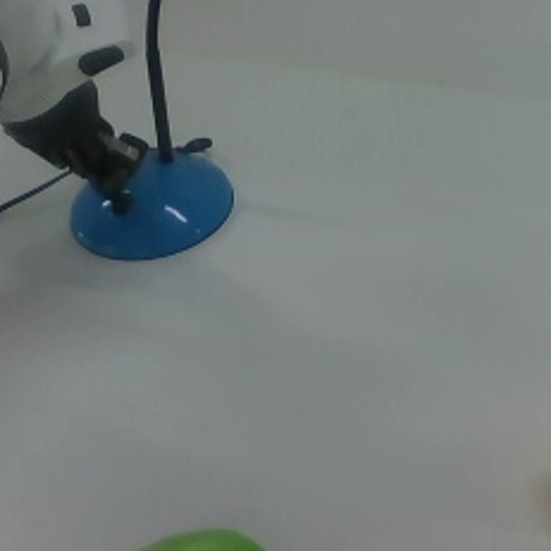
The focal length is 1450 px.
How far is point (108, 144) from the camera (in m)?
1.096
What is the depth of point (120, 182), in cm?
113.3
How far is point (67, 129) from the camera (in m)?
1.059
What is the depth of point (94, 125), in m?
1.079
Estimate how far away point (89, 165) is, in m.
1.124
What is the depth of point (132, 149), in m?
1.101
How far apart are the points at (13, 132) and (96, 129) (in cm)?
6.3
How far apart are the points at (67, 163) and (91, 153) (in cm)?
3.9
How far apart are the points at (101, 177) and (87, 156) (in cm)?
3.6
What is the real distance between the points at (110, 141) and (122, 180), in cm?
4.2
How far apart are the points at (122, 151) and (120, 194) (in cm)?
9.1
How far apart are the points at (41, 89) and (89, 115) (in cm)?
7.1
